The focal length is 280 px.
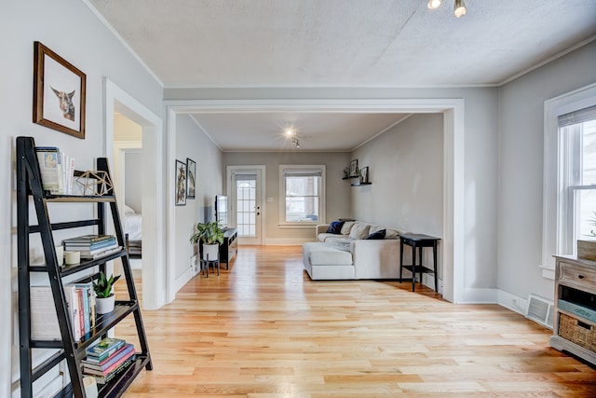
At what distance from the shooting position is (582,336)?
7.06 ft

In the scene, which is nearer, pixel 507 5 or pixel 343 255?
pixel 507 5

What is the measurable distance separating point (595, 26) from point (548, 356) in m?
2.57

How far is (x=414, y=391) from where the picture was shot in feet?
6.08

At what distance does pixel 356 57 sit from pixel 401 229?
10.1 ft

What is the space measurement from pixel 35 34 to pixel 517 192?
4.13 metres

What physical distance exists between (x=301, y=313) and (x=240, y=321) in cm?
65

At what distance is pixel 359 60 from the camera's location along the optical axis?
2727 mm

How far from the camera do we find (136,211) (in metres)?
6.01

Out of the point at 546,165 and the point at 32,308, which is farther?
the point at 546,165

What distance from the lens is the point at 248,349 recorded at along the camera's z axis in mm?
2350

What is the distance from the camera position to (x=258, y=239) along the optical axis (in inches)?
312

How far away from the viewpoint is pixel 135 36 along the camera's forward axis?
232cm

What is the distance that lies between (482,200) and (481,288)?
1034mm

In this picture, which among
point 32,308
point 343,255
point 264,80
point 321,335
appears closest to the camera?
point 32,308

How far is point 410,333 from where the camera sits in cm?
264

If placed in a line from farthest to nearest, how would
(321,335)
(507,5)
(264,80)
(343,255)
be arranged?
1. (343,255)
2. (264,80)
3. (321,335)
4. (507,5)

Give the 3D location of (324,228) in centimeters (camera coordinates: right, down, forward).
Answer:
(67, 75, 717)

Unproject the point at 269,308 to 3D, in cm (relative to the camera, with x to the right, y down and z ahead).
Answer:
(-32, 123, 323)

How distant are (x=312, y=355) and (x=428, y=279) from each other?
2.52 m

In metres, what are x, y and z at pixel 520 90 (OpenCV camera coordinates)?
(2.35, -1.15, 3.02)

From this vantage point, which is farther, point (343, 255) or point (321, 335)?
point (343, 255)

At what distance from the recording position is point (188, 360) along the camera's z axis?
2.20 m
